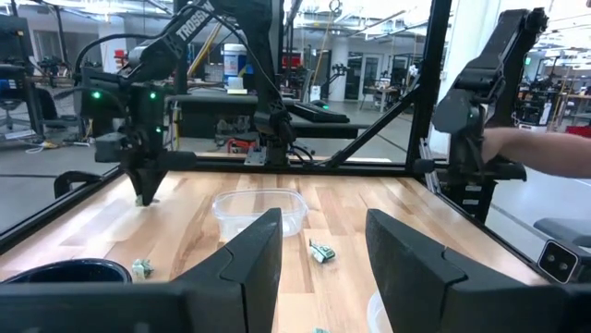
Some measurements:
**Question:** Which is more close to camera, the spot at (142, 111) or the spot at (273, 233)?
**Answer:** The spot at (273, 233) is nearer.

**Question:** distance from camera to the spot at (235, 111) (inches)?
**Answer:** 44.1 in from the camera.

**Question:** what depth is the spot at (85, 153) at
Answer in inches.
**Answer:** Roughly 130.3 in.

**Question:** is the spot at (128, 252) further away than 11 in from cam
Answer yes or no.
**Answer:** Yes

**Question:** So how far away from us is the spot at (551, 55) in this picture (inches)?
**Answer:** It's roughly 147.3 in from the lens.

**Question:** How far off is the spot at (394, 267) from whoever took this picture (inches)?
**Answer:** Estimated at 3.2 in.

